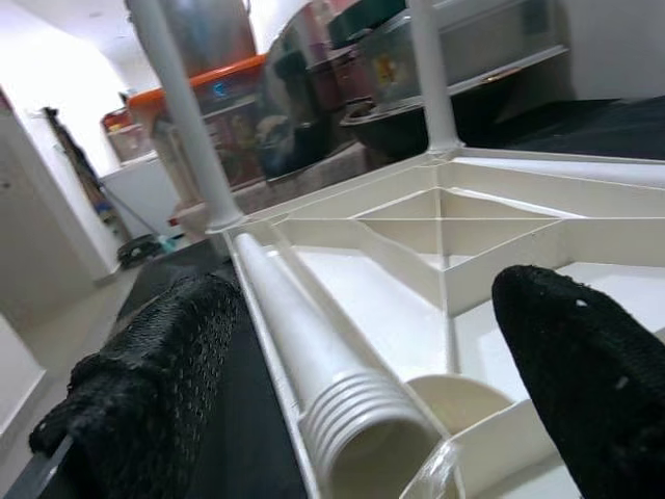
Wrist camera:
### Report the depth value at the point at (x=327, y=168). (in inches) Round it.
Roughly 42 inches.

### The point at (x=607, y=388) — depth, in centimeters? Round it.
It's roughly 6 centimeters from the lens.

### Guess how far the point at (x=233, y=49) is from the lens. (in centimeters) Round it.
103 centimeters.

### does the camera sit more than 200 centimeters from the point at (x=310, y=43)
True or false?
false

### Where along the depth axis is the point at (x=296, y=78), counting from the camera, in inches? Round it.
About 41 inches.

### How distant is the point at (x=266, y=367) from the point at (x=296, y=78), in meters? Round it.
Roughly 0.89 meters in a straight line.

